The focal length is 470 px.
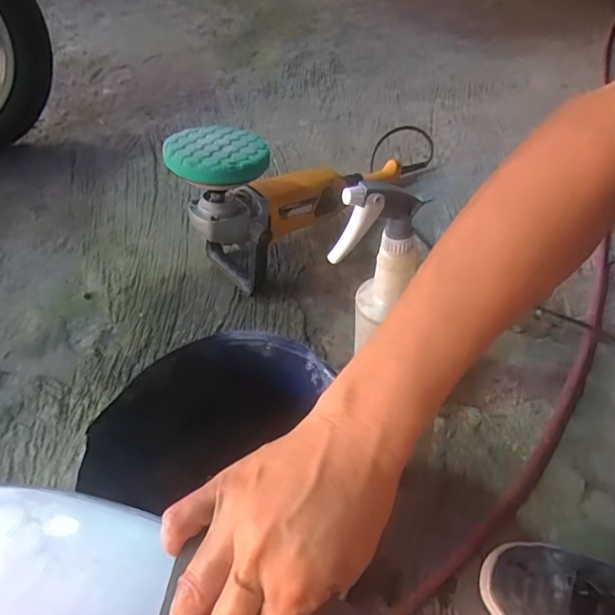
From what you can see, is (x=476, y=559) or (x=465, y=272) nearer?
(x=465, y=272)

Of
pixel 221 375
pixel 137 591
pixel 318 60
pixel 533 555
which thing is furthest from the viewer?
pixel 318 60

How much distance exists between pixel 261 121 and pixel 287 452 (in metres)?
1.028

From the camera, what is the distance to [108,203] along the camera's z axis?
93.1 cm

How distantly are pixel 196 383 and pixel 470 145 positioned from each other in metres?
0.856

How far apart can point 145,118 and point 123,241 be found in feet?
1.451

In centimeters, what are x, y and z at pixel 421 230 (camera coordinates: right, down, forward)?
(20.0, -13.5, 82.9)

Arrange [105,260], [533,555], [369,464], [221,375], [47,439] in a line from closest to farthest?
[369,464] < [221,375] < [533,555] < [47,439] < [105,260]

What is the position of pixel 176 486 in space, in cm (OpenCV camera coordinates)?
(-10.5, 14.2, 37.6)

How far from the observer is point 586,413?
0.608 meters

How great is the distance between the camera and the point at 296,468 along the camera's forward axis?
0.829 feet

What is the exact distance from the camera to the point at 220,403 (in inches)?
16.20

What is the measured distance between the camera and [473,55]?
129.4 cm

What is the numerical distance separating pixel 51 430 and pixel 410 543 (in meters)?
0.475

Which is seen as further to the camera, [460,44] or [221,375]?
[460,44]

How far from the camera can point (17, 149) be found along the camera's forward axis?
3.457ft

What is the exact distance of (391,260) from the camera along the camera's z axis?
0.485m

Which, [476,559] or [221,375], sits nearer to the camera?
[221,375]

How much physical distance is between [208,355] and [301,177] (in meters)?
0.413

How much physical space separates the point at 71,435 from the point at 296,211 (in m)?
0.448

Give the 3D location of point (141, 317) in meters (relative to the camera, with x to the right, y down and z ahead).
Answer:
(-0.262, 0.015, 0.746)

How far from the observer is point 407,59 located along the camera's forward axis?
1294 mm

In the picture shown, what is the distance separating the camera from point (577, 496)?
0.546 metres
